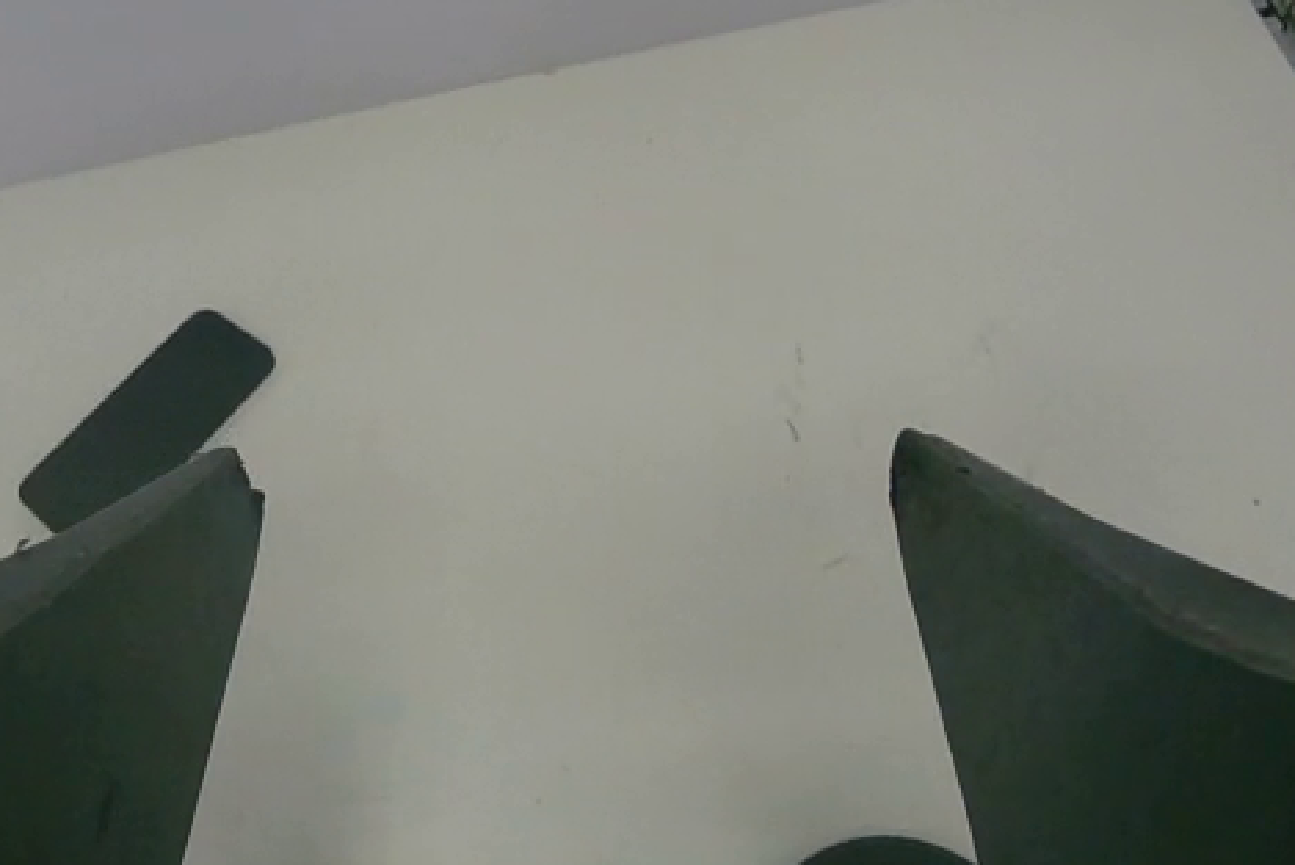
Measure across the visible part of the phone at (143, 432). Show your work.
Physical size ≈ 14.4 cm
Opposite edges: (49, 524), (245, 333)
Size in the image = √((245 − 49)² + (524 − 333)²) = 274 px
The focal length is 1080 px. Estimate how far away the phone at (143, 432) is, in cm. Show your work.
Depth = focal length × physical size ÷ size in the image = 1080 × 14.4 ÷ 274 = 56.8 cm
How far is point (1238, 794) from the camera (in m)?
0.071
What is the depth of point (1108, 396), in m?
0.485
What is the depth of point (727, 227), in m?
0.588
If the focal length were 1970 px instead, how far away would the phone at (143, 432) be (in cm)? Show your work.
Depth = focal length × physical size ÷ size in the image = 1970 × 14.4 ÷ 274 = 103.5 cm
